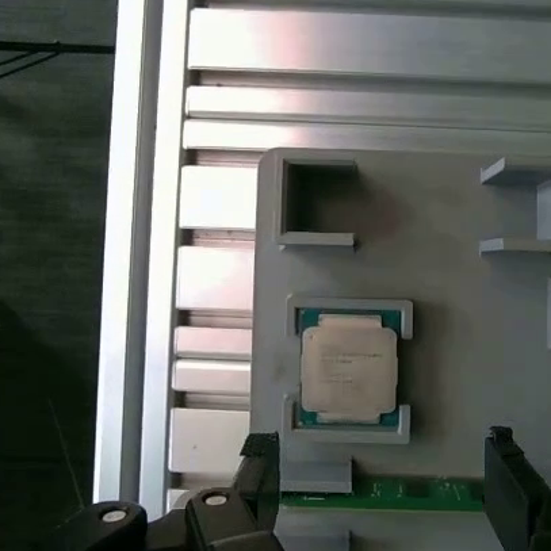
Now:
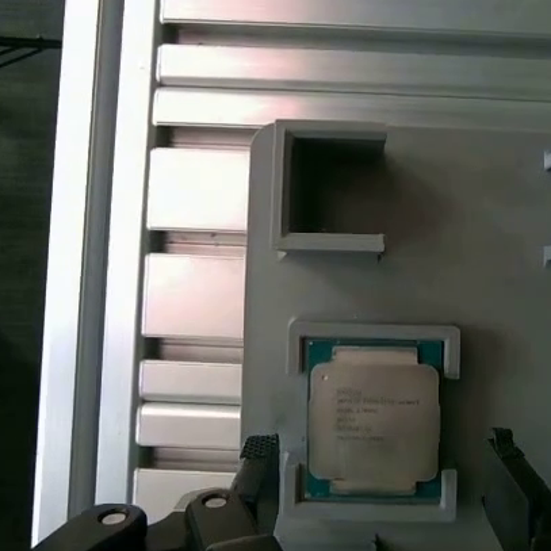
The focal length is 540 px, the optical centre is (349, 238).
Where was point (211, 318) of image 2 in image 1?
[229, 295]
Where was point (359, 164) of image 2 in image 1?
[340, 179]
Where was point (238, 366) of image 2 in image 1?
[249, 331]
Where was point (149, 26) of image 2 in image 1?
[180, 72]
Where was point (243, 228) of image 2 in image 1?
[252, 227]
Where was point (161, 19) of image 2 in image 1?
[189, 66]
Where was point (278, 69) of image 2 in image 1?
[279, 104]
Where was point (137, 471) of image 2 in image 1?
[173, 410]
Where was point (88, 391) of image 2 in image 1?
[136, 350]
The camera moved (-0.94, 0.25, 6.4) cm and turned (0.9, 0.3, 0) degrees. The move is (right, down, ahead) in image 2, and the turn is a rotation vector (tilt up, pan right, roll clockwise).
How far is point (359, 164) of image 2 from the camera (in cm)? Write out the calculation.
In image 1: (340, 179)
Lens distortion: small
With the camera's turn undone = (340, 179) rotated by (-0.9, -0.3, 0) degrees = (337, 188)
Shift in y = 188 - 164 = 24 px
Pixels from centre = 188 - 238 = -50 px
Depth = (focal length * move down - pixels from centre * move ahead) / shift = (540 * 0.25 - (-50) * 6.4) / 24 = (135 - (-320)) / 24 = 455 / 24 = 19.0 cm
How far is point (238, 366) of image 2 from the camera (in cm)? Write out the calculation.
In image 1: (249, 331)
Lens distortion: small
With the camera's turn undone = (249, 331) rotated by (-0.9, -0.3, 0) degrees = (246, 340)
Shift in y = 340 - 366 = -26 px
Pixels from centre = 340 - 238 = 102 px
Depth = (focal length * move down - pixels from centre * move ahead) / shift = (540 * 0.25 - 102 * 6.4) / (-26) = (135 - 652.8) / (-26) = -517.8 / (-26) = 19.9 cm
